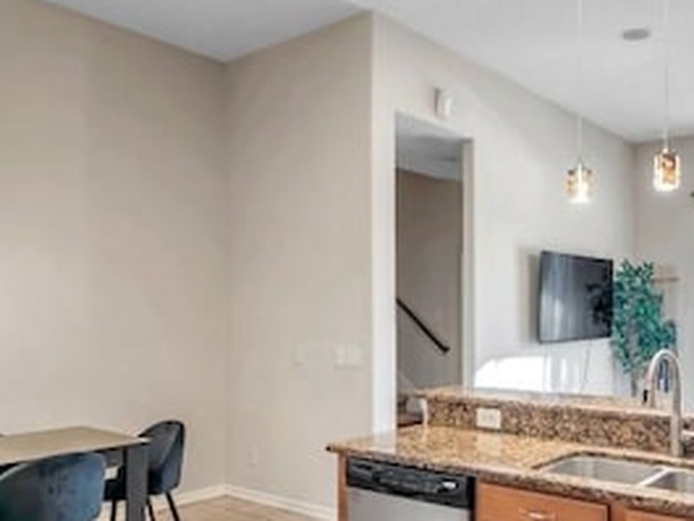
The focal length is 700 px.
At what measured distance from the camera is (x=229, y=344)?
5590 millimetres

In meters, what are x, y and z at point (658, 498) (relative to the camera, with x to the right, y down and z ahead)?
(0.89, 0.68, 1.81)

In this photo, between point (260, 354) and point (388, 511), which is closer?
point (388, 511)

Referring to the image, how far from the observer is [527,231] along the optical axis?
18.8 ft

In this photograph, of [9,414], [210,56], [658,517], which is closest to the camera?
[658,517]

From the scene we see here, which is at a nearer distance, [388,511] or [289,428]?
[388,511]

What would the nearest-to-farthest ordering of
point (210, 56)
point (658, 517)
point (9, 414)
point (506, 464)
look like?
point (658, 517) → point (506, 464) → point (9, 414) → point (210, 56)

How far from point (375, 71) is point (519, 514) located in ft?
10.4

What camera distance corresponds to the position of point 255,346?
5365mm

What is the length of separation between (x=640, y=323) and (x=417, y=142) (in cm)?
289

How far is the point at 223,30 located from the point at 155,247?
1558 millimetres

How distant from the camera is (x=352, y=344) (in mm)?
4596

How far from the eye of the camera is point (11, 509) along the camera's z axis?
11.0ft

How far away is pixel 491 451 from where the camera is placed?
2.54 metres

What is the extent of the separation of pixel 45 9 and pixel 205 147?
4.15 feet

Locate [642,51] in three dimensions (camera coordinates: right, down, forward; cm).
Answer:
(216, -152, 484)

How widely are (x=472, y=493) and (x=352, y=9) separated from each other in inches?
133

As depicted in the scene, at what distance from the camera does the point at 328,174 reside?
4837 mm

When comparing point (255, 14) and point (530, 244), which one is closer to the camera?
point (255, 14)

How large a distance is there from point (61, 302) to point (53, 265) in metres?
0.23

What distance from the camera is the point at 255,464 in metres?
5.29

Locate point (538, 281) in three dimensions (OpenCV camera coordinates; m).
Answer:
(1.64, 0.18, 5.70)

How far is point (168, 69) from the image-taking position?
5476 millimetres
